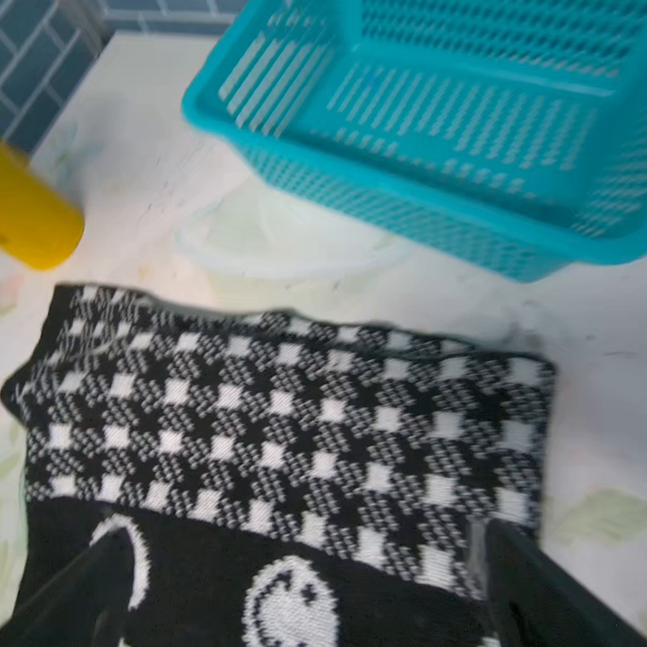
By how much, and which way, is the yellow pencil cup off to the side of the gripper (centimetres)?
29.4 left

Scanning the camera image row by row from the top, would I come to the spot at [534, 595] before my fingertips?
no

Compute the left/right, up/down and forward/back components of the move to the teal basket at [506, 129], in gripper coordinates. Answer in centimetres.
19.6 right, 9.4 up, 32.0 forward

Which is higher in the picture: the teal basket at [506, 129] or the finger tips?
the teal basket at [506, 129]

